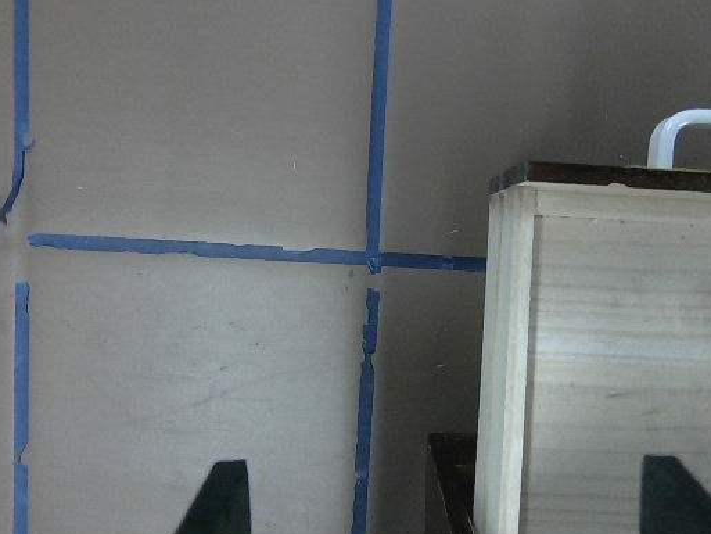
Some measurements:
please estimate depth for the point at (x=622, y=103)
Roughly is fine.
0.44 m.
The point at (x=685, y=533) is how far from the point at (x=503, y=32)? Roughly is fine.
0.38 m.
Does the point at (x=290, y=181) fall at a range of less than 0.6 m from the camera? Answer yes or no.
Yes.
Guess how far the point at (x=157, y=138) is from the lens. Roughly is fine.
0.45 m.
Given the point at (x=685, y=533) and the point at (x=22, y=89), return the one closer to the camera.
The point at (x=685, y=533).
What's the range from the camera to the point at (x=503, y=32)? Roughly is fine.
0.43 m.
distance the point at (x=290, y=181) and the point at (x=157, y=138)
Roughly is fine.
0.10 m.
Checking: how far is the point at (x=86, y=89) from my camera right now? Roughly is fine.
0.44 m.
